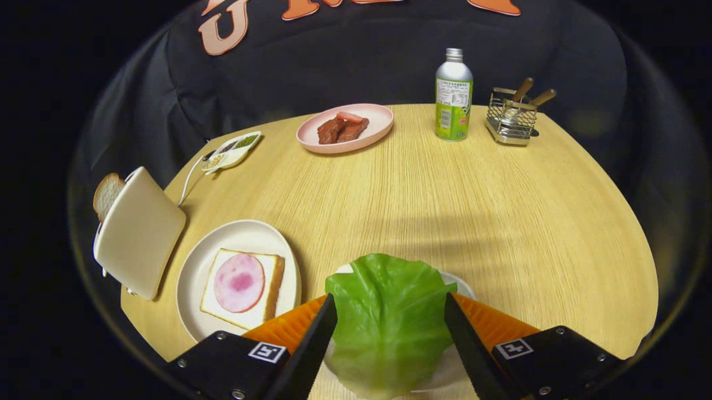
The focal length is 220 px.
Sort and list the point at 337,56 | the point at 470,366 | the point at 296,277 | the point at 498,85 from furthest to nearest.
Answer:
the point at 337,56 > the point at 498,85 > the point at 296,277 > the point at 470,366

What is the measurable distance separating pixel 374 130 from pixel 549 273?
405 mm

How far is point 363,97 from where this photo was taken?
1.984 ft

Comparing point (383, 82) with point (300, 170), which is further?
point (383, 82)

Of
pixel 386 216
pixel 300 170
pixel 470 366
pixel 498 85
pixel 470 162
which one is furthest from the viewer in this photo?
pixel 498 85

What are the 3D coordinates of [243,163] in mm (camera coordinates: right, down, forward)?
(-267, -100, 465)

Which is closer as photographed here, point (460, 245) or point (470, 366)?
point (470, 366)

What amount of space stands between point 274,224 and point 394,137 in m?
0.273

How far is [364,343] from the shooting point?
0.125m

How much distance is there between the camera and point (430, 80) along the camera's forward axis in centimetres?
50.1

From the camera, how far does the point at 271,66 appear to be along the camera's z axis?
1.863 feet

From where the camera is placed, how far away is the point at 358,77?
0.553m

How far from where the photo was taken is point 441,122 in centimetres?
33.6

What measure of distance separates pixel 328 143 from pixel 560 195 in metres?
0.398

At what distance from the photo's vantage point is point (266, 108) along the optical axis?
2.357ft

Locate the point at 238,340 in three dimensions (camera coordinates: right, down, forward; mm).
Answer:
(-57, 69, 68)

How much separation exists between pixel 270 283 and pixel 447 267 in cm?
18.7

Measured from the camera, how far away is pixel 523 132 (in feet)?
0.937

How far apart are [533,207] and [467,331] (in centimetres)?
23.9

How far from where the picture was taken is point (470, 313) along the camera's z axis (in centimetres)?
9.6

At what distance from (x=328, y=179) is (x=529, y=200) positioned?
30.2 centimetres

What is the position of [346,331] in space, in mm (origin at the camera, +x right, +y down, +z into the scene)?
(-11, 110, 135)

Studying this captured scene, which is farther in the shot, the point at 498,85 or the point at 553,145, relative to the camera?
the point at 498,85
